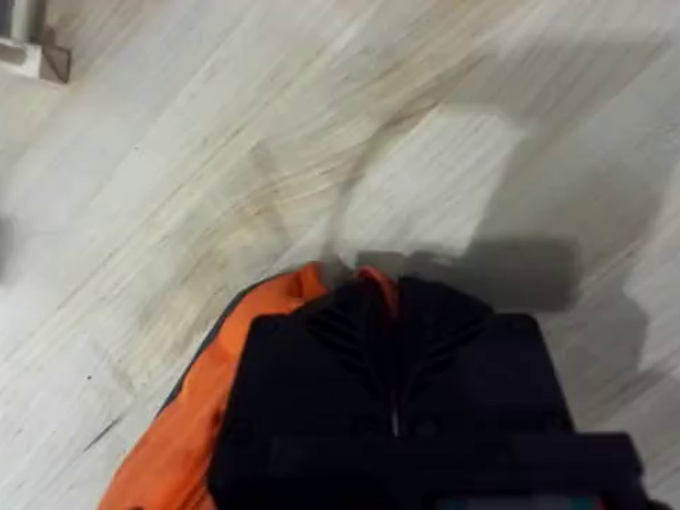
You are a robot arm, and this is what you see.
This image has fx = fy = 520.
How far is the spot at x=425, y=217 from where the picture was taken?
21.4 cm
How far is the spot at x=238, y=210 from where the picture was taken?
24.5 cm
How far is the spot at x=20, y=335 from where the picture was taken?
30.0 cm
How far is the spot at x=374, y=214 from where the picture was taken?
22.1 cm
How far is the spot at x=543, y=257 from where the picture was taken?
19.8 cm
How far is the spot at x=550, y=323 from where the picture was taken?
19.9 cm
